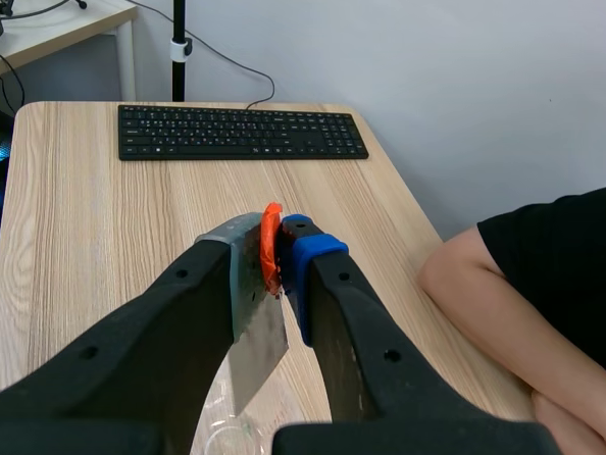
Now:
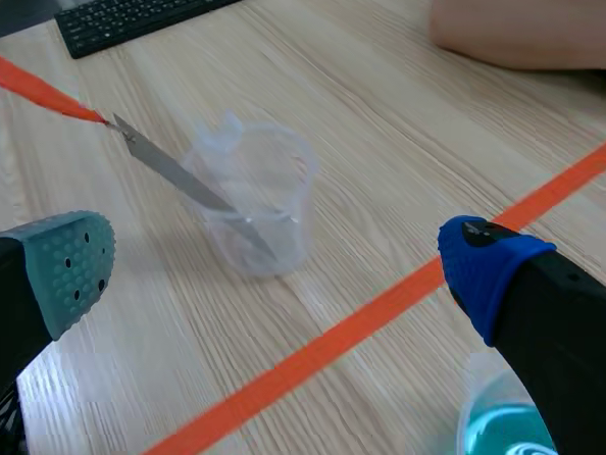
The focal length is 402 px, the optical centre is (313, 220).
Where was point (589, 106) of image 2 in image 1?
[512, 400]
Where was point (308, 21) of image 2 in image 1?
[329, 211]
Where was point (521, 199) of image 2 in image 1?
out of view
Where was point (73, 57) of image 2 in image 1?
[120, 158]
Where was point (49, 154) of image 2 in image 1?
[66, 263]
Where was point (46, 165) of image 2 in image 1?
[59, 275]
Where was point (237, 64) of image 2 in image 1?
hidden
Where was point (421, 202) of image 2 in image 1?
hidden
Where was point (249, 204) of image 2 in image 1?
[225, 399]
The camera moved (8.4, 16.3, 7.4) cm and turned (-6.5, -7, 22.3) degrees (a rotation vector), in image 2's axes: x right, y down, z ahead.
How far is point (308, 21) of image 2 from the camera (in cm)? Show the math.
Match in image 1: (329, 211)
Lens distortion: small
Without the rotation = (329, 211) rotated by (6.5, 7, -22.3) degrees = (364, 151)
Disparity in y = 151 - 21 = 130 px
Pixels from centre = 151 - 220 = -69 px
Depth = (focal length * move down - pixels from centre * move ahead) / disparity = (402 * 16.3 - (-69) * 7.4) / 130 = (6552.6 - (-510.6)) / 130 = 7063.2 / 130 = 54.3 cm
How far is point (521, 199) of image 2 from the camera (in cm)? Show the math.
Match in image 1: out of view, so can't triangulate
Depth ~ 33.7 cm
